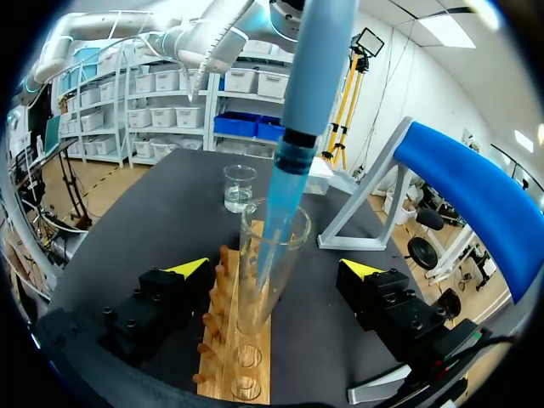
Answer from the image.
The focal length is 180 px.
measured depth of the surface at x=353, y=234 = 14.8 inches.
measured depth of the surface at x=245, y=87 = 54.6 inches.
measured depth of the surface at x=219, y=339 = 6.0 inches.
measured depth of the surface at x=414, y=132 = 7.3 inches.
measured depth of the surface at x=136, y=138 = 70.0 inches.
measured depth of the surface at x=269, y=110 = 80.0 inches.
